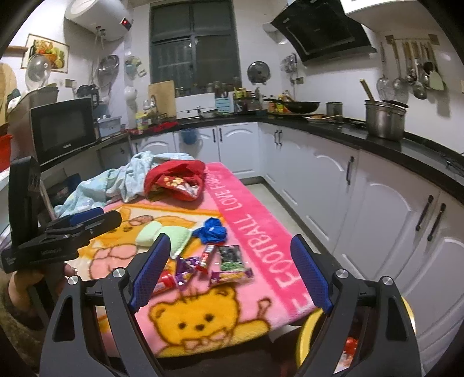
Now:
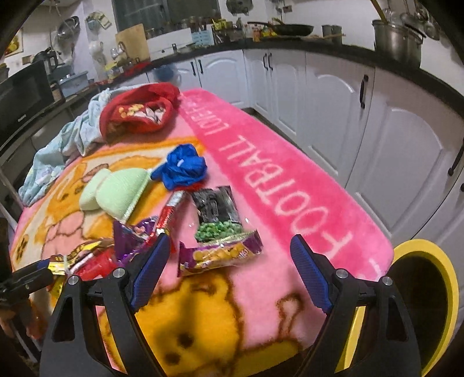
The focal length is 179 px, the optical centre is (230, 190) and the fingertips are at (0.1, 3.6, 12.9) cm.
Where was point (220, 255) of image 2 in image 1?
[232, 276]
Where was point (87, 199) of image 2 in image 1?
[144, 239]
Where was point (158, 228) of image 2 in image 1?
[201, 262]
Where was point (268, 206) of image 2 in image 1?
[259, 257]
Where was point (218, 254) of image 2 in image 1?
[231, 275]
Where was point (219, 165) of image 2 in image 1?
[233, 232]
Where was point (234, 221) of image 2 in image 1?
[240, 262]
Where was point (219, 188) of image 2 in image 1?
[233, 246]
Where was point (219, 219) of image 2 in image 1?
[233, 261]
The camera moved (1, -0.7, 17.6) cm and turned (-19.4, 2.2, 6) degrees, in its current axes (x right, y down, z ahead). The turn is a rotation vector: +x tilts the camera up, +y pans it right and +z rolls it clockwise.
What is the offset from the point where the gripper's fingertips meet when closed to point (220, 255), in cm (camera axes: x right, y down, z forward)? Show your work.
Same point in image 1: (232, 276)
Lens distortion: too large to triangulate
Depth by eye ≈ 13.9 cm
Right of the camera ≈ -0.8 cm
Down from the camera ≈ 5.4 cm
From the fingertips = (right, down, depth) − fingertips = (-0.8, 5.4, 13.9) − (0.1, 3.6, 12.9) = (-0.9, 1.8, 1.0) cm
Between the fingers? no
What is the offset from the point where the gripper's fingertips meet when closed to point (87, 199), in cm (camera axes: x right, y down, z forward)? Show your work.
Same point in image 1: (144, 239)
Lens distortion: too large to triangulate
Depth by eye ≈ 20.7 cm
Right of the camera ≈ -21.8 cm
Down from the camera ≈ 1.3 cm
From the fingertips = (right, down, depth) − fingertips = (-21.8, 1.3, 20.7) − (0.1, 3.6, 12.9) = (-21.9, -2.3, 7.8) cm
Between the fingers? no
